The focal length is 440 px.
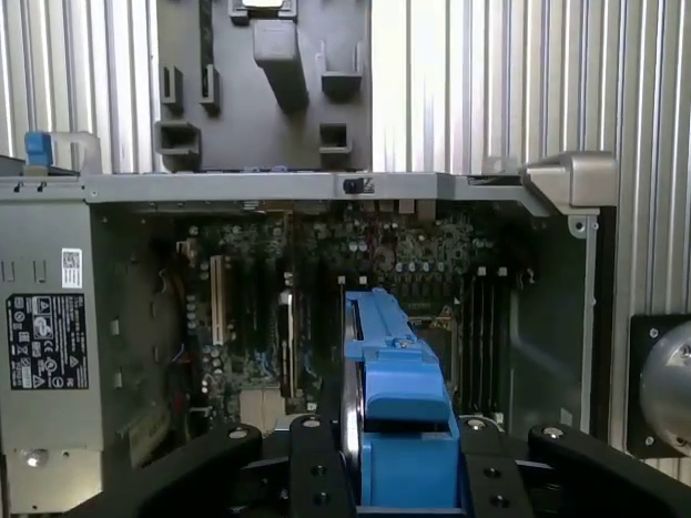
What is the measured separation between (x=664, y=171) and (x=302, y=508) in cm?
52.8

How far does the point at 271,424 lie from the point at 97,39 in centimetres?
41.8

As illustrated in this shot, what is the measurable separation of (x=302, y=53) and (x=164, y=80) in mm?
133

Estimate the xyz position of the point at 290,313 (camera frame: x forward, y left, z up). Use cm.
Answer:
(35.9, 4.5, -4.5)

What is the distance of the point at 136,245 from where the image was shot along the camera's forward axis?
0.34m

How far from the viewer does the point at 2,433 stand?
0.28m

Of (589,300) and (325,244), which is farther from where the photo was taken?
(325,244)

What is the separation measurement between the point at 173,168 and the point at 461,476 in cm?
41.0

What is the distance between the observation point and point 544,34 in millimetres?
444

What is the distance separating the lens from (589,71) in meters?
0.45

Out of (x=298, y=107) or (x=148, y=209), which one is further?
(x=298, y=107)

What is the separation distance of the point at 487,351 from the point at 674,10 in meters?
0.40

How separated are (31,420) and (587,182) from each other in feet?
1.30

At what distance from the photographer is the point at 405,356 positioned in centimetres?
12.2

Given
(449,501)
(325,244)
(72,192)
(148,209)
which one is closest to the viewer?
(449,501)

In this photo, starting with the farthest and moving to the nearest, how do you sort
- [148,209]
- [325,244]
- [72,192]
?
[325,244] → [148,209] → [72,192]

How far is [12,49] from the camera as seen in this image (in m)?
0.43

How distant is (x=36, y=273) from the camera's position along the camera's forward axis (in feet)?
0.91

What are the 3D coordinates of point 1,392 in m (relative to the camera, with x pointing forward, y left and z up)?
(0.282, 0.224, -0.087)

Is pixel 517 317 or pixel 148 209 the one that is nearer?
pixel 148 209

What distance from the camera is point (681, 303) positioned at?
46.8 centimetres

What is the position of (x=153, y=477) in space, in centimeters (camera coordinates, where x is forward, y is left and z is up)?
(9.0, 4.0, -4.5)

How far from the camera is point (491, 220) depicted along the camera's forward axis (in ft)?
1.40
